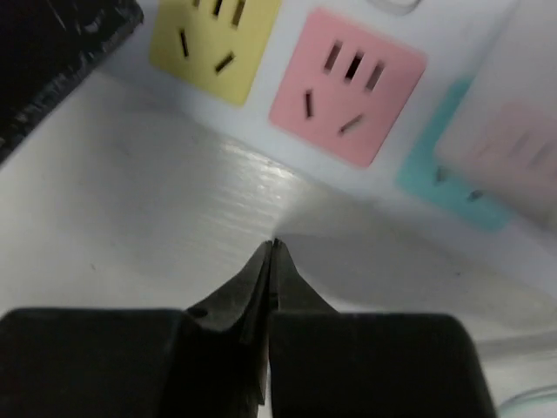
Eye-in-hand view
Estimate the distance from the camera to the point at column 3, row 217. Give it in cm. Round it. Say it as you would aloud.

nineteen centimetres

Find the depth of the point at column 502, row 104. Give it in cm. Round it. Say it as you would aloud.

eleven centimetres

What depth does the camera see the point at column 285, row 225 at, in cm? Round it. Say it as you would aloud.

fifteen centimetres

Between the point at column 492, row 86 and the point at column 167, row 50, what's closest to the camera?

the point at column 492, row 86

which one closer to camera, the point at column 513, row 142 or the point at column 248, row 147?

the point at column 513, row 142

